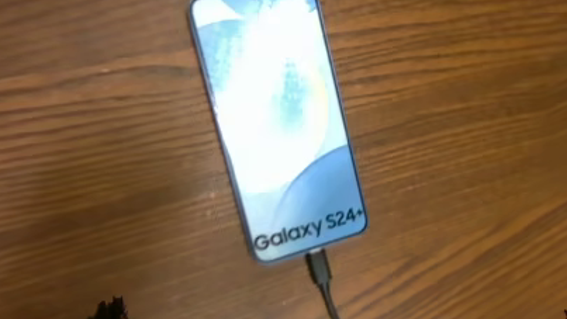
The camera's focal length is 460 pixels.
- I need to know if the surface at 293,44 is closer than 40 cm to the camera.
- Yes.
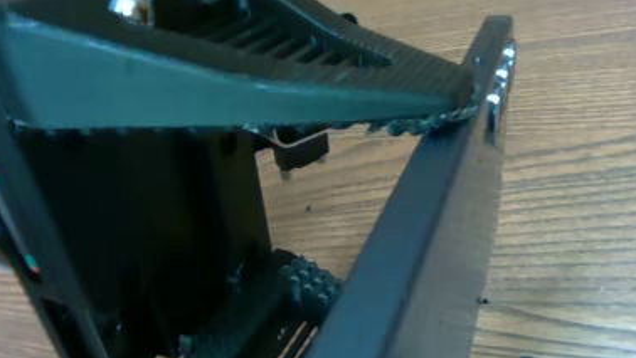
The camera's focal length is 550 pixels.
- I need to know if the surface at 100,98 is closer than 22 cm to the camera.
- Yes.
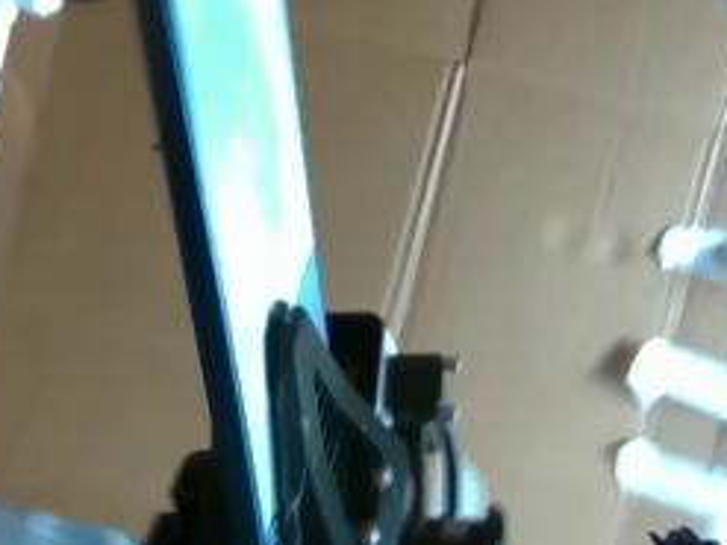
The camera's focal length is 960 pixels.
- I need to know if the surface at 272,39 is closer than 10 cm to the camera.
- No.
